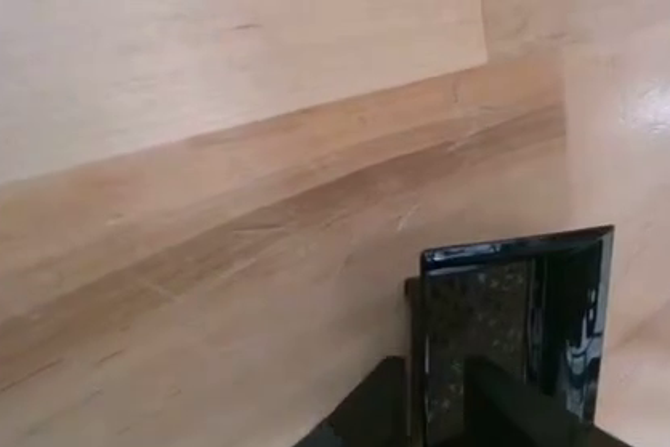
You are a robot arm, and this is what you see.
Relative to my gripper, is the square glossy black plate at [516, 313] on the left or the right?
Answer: right
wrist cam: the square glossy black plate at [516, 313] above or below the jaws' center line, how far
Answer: 1.0 cm up
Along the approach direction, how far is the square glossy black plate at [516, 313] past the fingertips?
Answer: 1.5 cm
